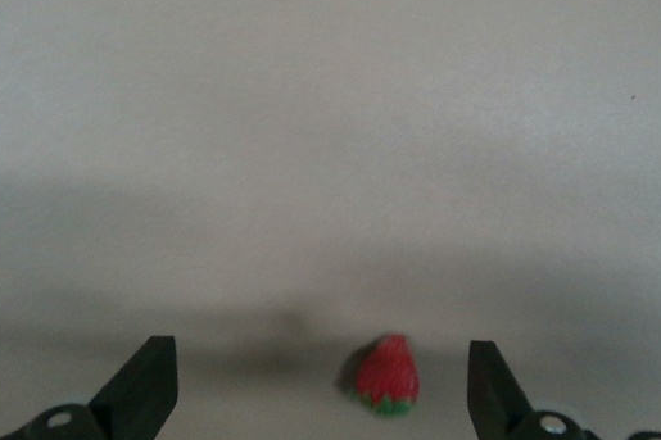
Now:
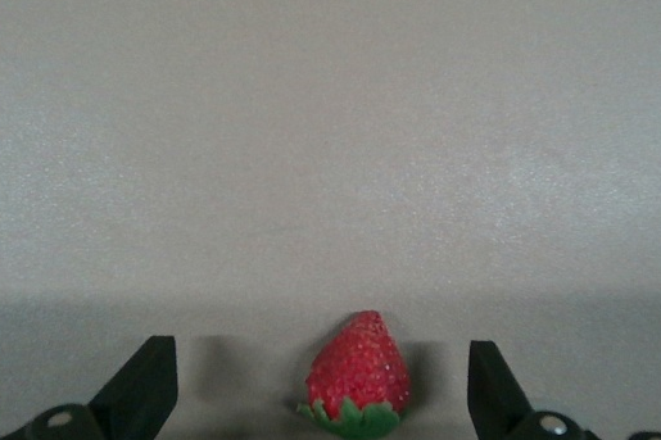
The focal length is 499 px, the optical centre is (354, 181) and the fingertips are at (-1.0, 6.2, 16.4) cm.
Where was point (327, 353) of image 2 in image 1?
[362, 367]
